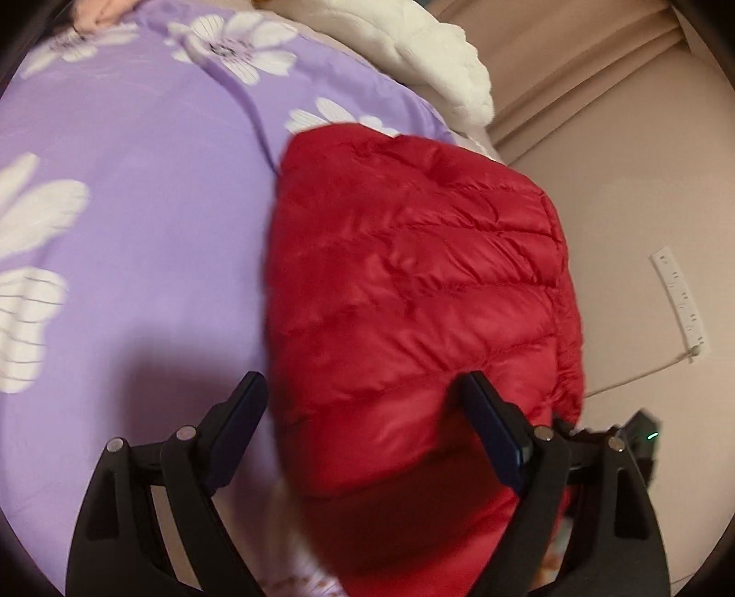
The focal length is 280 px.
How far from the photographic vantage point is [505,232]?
146 millimetres

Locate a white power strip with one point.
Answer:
(682, 299)

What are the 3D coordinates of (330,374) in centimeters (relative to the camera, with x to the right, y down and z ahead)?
(-1.6, 3.2, 11.9)

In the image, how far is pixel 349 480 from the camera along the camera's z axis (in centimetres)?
10.6

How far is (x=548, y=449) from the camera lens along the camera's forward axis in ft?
0.204

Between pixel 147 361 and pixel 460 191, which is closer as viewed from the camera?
pixel 147 361

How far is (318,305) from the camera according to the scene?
13.4cm

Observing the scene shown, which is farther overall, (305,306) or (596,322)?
(596,322)

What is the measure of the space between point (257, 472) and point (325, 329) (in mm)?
90

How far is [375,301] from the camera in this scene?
0.420 ft

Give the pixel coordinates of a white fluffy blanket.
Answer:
(414, 55)

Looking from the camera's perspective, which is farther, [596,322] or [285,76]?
[596,322]

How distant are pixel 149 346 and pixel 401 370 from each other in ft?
0.427

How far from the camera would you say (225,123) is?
8.45 inches

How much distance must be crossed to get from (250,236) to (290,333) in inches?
3.67

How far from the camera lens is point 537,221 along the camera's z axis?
5.96 inches

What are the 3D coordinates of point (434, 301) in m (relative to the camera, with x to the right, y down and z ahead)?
(0.030, 0.000, 0.126)

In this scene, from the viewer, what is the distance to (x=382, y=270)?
0.131 metres

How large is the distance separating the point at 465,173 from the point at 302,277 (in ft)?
0.389
